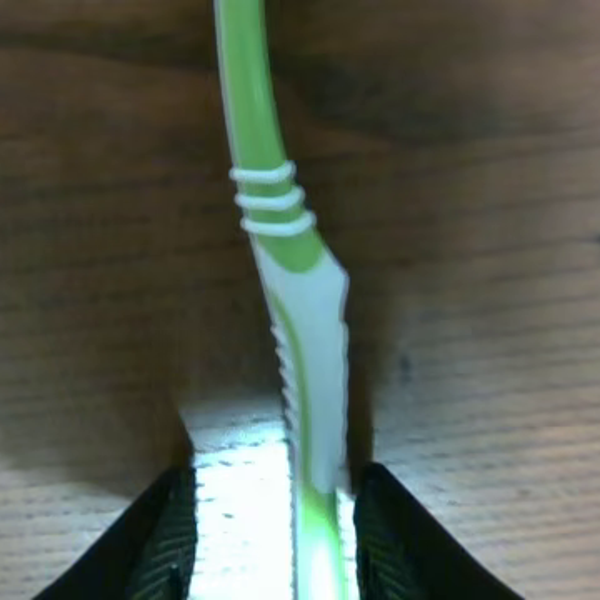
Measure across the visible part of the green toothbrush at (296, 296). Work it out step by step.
Physical size: about 1.2 cm
Endpoints: (267, 301), (346, 289)
Size in the image = sqrt((346 - 267)^2 + (301 - 289)^2) = 80 px
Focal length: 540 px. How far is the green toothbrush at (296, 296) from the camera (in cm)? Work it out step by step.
Depth = focal length * physical size / size in the image = 540 * 1.2 / 80 = 8.1 cm
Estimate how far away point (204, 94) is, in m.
0.074
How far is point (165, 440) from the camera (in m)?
0.092
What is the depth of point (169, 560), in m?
0.085
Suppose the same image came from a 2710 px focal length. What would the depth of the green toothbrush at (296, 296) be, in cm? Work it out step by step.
Depth = focal length * physical size / size in the image = 2710 * 1.2 / 80 = 40.6 cm
